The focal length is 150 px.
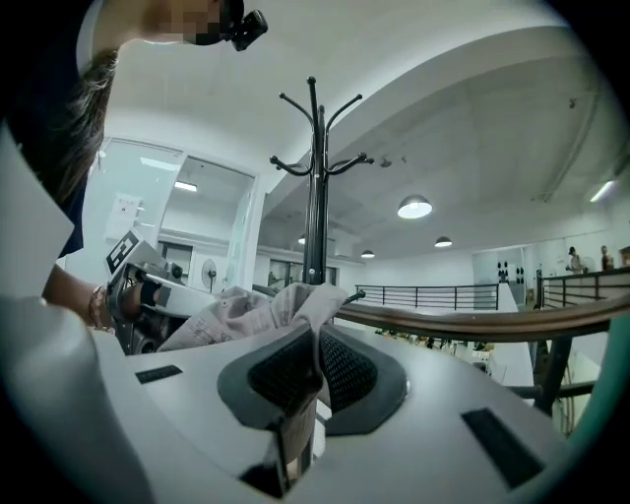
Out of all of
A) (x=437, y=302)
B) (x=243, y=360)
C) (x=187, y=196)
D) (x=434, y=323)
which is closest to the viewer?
(x=243, y=360)

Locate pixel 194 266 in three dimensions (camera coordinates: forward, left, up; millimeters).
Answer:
(3518, 3421, -421)

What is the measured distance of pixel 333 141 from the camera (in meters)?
1.033

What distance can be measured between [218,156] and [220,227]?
276.6 centimetres

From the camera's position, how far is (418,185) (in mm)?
2773

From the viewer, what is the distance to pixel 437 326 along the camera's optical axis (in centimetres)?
34.7

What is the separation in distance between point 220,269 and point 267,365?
463.2cm

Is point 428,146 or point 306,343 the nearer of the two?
point 306,343

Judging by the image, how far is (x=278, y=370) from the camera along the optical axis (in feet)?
0.231

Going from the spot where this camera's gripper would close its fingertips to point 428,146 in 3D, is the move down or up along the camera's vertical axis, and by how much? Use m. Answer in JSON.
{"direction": "up", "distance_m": 1.826}

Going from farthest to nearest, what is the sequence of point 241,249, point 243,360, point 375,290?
point 375,290, point 241,249, point 243,360

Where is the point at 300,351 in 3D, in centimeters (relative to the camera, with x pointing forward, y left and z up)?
(9.2, 1.0, -7.0)

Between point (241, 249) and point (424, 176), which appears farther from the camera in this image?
point (424, 176)

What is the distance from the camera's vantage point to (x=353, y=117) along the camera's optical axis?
80.5 centimetres

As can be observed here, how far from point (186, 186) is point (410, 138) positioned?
4356mm

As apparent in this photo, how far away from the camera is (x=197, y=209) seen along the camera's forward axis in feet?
10.910

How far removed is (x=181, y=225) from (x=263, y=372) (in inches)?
183.88

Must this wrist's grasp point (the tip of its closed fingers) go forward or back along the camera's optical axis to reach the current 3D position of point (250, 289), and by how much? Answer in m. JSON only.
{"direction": "forward", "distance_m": 1.467}

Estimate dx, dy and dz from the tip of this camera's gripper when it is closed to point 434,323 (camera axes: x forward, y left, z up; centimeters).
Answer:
(25.0, -37.1, -16.7)

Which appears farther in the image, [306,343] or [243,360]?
[306,343]

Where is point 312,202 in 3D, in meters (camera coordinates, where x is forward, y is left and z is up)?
(0.364, 0.007, 0.124)

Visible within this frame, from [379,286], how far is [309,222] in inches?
262.33

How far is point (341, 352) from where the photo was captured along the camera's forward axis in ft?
0.266

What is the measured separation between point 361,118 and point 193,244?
469.1cm

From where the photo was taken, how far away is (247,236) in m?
1.618

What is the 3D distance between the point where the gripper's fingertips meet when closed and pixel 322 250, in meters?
0.253

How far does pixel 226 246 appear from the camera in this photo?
3.926m
